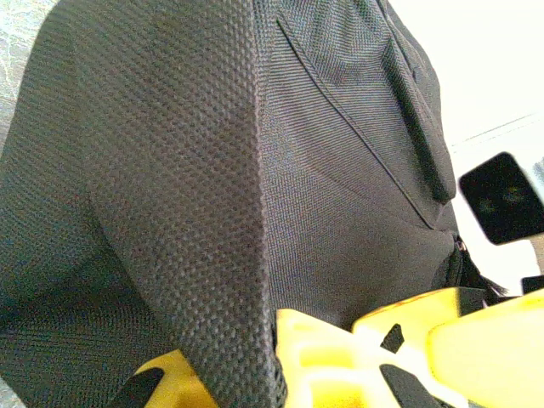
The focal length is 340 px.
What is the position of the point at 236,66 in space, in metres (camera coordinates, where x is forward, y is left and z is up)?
(0.083, 0.008, 0.034)

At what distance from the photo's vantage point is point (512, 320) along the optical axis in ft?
0.288

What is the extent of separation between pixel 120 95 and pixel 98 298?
64 millimetres

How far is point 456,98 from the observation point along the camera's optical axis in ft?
2.537

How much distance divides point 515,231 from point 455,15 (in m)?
0.598

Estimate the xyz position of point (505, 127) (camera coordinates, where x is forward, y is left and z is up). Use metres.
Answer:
(0.820, -0.588, 0.192)

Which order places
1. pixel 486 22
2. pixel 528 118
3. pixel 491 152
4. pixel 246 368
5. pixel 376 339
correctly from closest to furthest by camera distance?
1. pixel 246 368
2. pixel 376 339
3. pixel 486 22
4. pixel 528 118
5. pixel 491 152

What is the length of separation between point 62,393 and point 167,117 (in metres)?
0.096

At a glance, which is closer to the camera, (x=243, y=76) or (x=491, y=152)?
(x=243, y=76)

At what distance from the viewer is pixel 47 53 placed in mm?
99

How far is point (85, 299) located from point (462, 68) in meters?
0.825

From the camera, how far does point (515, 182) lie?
0.169 meters

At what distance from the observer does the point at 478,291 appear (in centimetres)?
18.0

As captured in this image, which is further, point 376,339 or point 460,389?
point 376,339

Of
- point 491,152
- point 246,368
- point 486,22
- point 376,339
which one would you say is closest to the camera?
point 246,368

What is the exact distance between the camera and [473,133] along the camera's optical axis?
87.4 cm

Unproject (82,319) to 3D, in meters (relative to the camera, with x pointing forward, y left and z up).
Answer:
(0.107, 0.060, -0.037)

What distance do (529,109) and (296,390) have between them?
990mm

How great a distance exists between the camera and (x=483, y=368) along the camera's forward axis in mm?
90

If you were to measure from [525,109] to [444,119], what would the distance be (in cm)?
17.8

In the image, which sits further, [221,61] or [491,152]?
[491,152]

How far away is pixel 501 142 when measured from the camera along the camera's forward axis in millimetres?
830

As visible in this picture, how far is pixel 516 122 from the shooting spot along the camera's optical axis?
2.637ft
